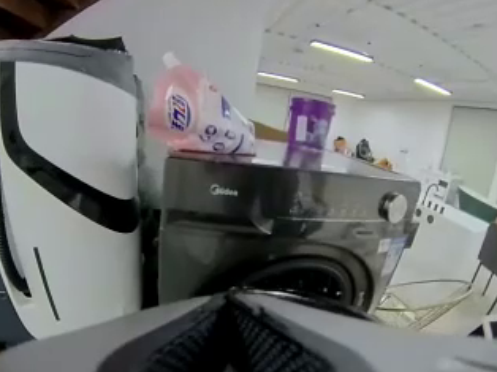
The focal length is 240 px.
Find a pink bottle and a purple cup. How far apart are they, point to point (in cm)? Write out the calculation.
Pink bottle: at (192, 103), depth ≈ 39.5 cm
Purple cup: at (309, 121), depth ≈ 76.2 cm
Offset in the image plane ≈ 35.6 cm
Depth offset = 76.2 - 39.5 = 36.7 cm
Straight-line distance = sqrt(offset in the image plane^2 + depth offset^2) = sqrt(35.6^2 + 36.7^2) = 51.1 cm
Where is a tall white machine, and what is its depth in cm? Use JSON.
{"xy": [49, 192], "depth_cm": 47.0}
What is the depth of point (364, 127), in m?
6.352
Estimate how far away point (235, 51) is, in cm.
165.8
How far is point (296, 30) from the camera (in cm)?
342.3
